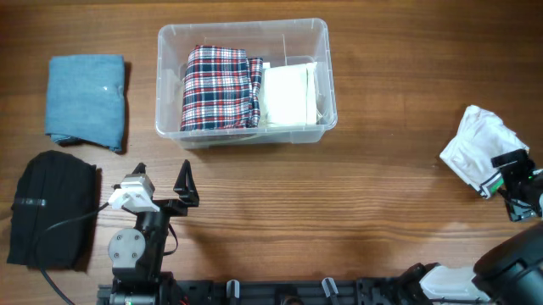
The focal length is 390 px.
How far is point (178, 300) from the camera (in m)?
0.734
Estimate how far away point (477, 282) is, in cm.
48.8
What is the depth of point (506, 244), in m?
0.487
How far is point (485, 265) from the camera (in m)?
0.472
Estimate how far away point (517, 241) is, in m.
0.467
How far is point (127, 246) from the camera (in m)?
0.588
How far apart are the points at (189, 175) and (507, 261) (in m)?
0.523
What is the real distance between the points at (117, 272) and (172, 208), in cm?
14.8
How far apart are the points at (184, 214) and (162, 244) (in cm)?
6.7
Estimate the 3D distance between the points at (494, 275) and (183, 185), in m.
0.484
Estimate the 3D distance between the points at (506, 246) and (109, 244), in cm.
54.8
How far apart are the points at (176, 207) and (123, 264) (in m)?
0.143
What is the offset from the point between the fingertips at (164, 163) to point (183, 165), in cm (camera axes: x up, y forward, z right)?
-0.4, -2.9, 4.5
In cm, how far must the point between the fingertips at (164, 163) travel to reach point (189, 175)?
6.1
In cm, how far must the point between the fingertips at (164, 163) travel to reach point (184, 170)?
6.3
